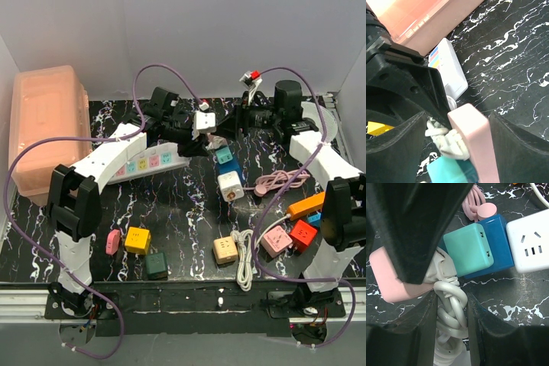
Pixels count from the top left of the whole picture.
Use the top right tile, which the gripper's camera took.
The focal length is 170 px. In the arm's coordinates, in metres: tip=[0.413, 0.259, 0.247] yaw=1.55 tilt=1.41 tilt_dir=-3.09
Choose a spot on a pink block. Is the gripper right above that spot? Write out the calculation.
Pink block: pixel (475, 145)
Where the gripper would land: (464, 120)
Gap right in the picture ≈ 0.007 m
Gap up in the picture ≈ -0.023 m
Picture right, in the arm's axes = (cos(yaw), sin(yaw)) = (cos(1.55), sin(1.55)) = (0.021, 1.000)
Picture up, in the arm's axes = (-sin(yaw), cos(yaw)) = (-1.000, 0.021)
Move = gap right * picture right + gap up * picture up = 0.007 * (0.021, 1.000) + (-0.023) * (-1.000, 0.021) = (0.023, 0.007) m
Goal = tip + move = (0.413, 0.259) + (0.023, 0.007) = (0.436, 0.266) m
Length of the move = sqrt(0.023^2 + 0.007^2) = 0.024 m
Lined up (within 0.02 m)? 0.024 >= 0.02, so no
